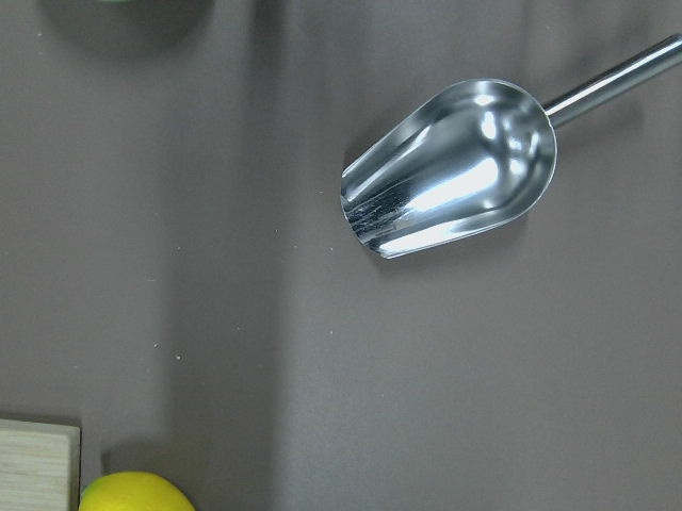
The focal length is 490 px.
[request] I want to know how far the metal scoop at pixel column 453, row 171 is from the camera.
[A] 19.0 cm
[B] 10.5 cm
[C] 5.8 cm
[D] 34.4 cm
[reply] D
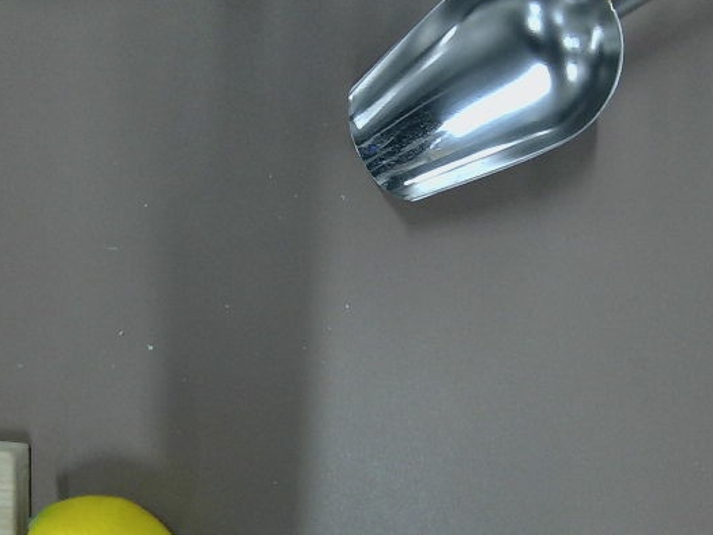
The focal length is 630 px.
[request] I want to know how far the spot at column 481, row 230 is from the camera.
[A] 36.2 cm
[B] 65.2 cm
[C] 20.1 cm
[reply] A
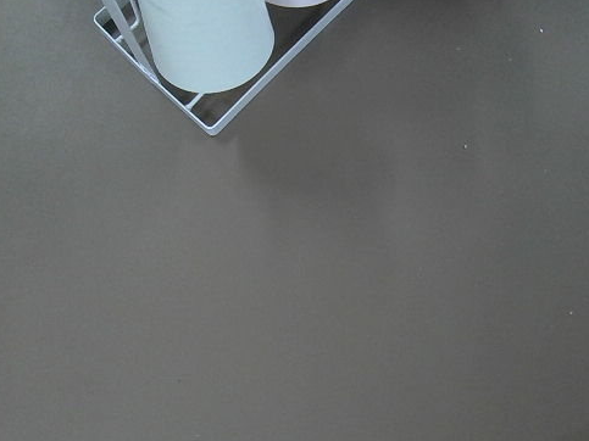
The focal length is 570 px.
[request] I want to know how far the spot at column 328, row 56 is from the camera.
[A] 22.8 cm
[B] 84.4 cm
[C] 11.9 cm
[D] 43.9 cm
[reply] D
